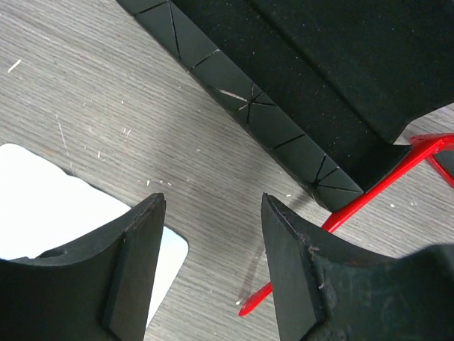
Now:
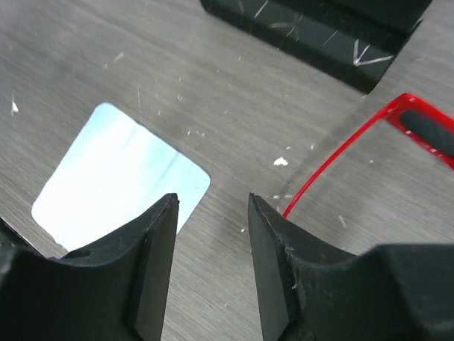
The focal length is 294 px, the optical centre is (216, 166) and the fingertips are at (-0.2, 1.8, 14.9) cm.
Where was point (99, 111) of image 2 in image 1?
[2, 154]
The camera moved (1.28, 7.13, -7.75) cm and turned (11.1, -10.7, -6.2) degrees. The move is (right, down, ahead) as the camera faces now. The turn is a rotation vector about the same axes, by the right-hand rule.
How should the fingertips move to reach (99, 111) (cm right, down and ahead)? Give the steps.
In image 1: (2, 154)
Lens distortion: small
Corrected for the turn = (2, 154) rotated by (-11.1, 10.7, 6.2) degrees = (75, 192)
Parallax in y = 192 - 111 = 81 px
Pixels from centre = 192 - 166 = 26 px
Depth = (focal length * move down - pixels from centre * move ahead) / parallax = (294 * 7.13 - 26 * (-7.75)) / 81 = (2096.22 - (-201.5)) / 81 = 2297.72 / 81 = 28.4 cm
Right of the camera = (x - centre x) * depth / focal length = (99 - 216) * 28.4 / 294 = -11.3 cm
Down from the camera = (y - centre y) * depth / focal length = (111 - 166) * 28.4 / 294 = -5.3 cm
From the fingertips = (right, down, depth) - fingertips = (-11.3, -5.3, 28.4) - (-0.2, 1.8, 14.9) = (-11.1, -7.1, 13.5) cm
Is that point where the fingertips would close? no
